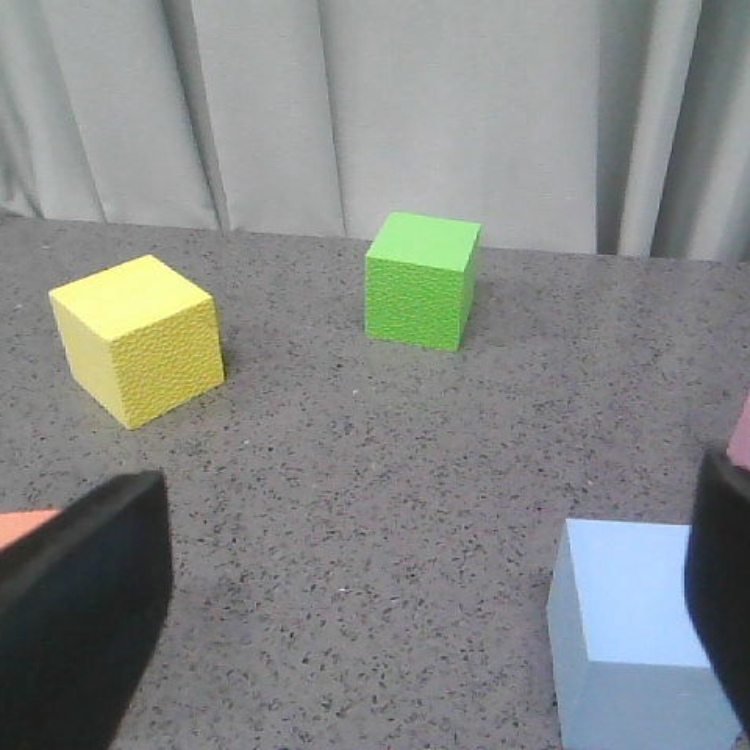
### Viewing this image upside down (turned, not mirrored), which side of the blue block located at <636, 683> is the yellow cube located at <136, 327> on, right or left? Return JSON.
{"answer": "right"}

### With depth measured from the camera, does `depth(the yellow cube located at <136, 327>) > depth(the blue block located at <636, 683>)` hold? Return JSON.
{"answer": "yes"}

### Reading this photo right to left, which comes first, the blue block located at <636, 683> or the yellow cube located at <136, 327>? Return JSON.
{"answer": "the blue block"}

### Which of the yellow cube located at <136, 327> or the blue block located at <636, 683> leaves more empty space between itself and the bottom of the image? Return JSON.
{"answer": "the yellow cube"}

### Would the yellow cube located at <136, 327> need a longer hook than the blue block located at <636, 683> to pull it in to the camera? Return JSON.
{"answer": "yes"}

